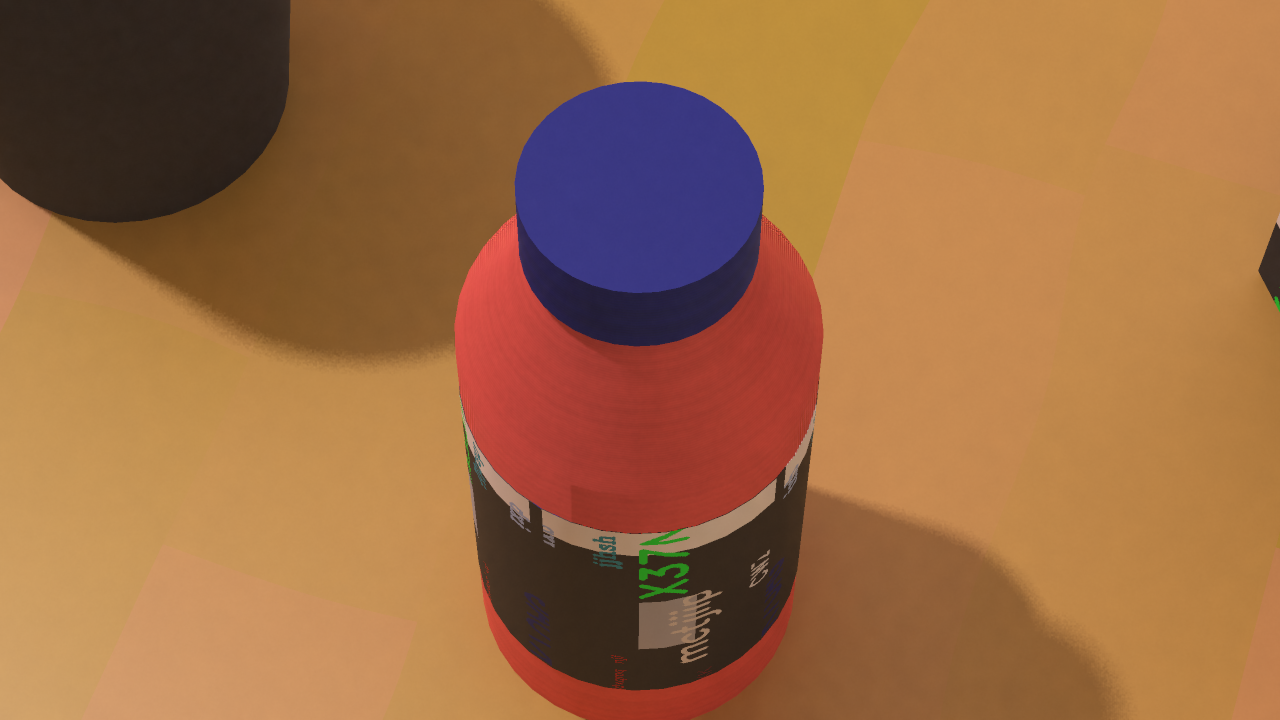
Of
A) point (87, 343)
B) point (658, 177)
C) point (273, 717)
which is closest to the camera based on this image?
point (658, 177)

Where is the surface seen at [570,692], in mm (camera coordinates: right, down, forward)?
(-10, 50, 432)

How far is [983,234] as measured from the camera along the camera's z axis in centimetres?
48.0

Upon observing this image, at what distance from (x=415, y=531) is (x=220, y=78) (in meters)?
0.077

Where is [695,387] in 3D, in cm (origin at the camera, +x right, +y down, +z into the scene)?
(0.7, 0.3, 36.0)

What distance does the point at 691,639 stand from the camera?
41.2 centimetres

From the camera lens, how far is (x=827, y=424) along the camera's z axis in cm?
46.3

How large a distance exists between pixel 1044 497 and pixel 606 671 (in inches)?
3.21

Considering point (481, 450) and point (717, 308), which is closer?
point (717, 308)

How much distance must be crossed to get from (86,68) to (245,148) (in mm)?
51

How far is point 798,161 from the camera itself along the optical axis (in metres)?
0.487

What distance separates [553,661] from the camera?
1.393 ft

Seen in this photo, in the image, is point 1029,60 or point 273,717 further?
point 1029,60

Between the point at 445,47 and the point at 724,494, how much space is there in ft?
0.491

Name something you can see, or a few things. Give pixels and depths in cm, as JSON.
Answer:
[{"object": "bottle", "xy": [638, 409], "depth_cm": 36.0}]

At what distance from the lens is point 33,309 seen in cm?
47.3

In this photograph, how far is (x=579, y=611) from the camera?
404 millimetres

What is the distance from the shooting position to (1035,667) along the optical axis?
0.443m
